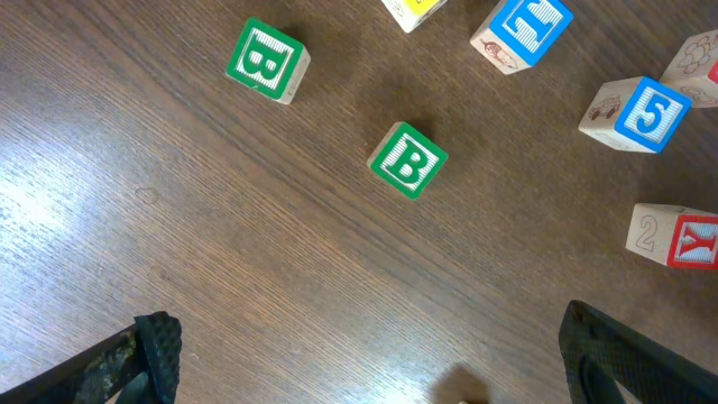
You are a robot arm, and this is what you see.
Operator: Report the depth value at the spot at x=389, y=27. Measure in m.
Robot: 0.204 m.
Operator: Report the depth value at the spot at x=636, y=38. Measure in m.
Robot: 0.207 m.
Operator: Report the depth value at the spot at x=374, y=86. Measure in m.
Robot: 0.210 m.
